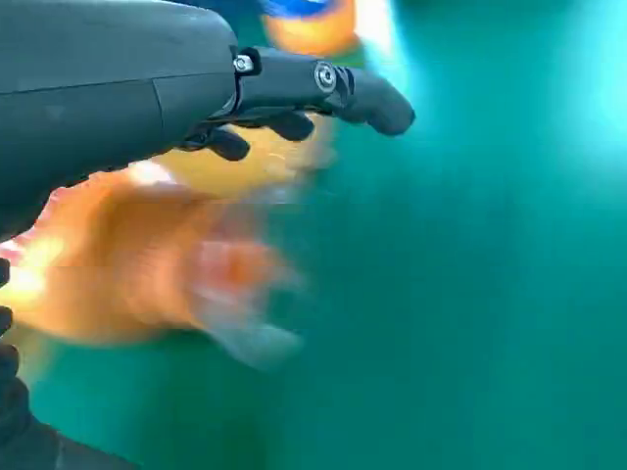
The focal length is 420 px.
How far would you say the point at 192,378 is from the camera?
0.585ft

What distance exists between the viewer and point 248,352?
0.180 meters

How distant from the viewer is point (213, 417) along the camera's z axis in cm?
16.2

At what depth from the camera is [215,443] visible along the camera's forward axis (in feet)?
0.505

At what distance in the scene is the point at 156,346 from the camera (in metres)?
0.196

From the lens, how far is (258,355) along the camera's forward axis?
17.9 centimetres

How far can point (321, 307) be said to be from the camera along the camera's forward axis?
0.623 ft

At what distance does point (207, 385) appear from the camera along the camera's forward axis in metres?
0.174

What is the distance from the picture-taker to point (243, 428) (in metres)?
0.156
